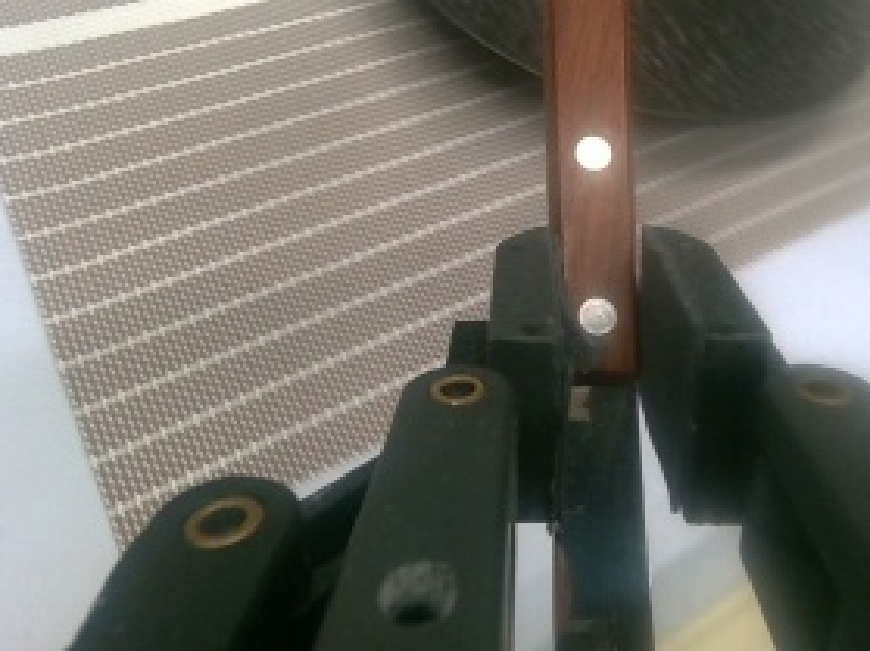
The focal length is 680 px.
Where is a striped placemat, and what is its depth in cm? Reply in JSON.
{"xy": [266, 151], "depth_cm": 19.9}
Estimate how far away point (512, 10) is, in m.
0.22
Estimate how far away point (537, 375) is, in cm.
7.8
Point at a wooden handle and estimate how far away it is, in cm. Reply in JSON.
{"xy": [587, 60], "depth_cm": 10.7}
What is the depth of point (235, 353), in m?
0.17
